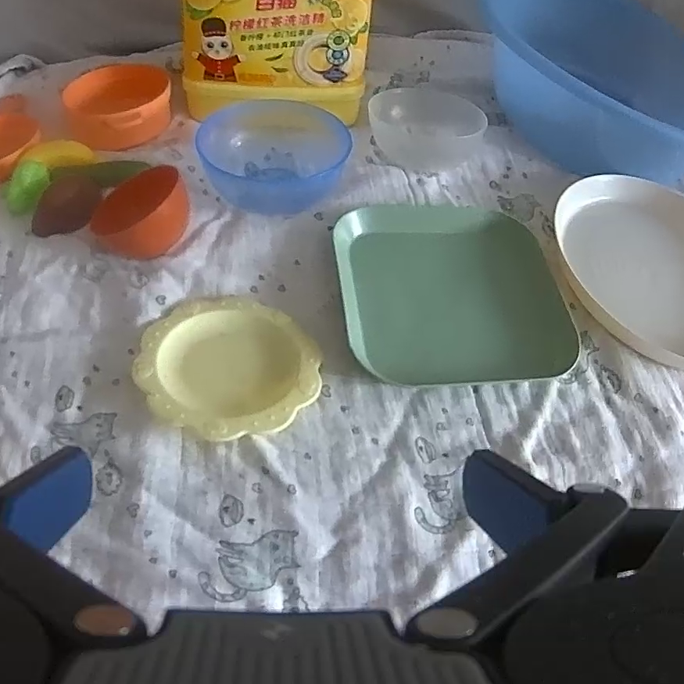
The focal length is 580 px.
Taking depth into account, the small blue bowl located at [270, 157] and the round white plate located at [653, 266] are 12.0 inches apart.
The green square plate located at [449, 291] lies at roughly 13.7 inches from the camera.
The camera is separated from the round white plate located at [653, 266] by 14.5 inches.
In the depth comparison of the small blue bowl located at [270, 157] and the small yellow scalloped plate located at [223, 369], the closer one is the small yellow scalloped plate.
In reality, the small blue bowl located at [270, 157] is 3.9 inches wide.
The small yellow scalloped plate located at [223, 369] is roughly 3.9 inches across.
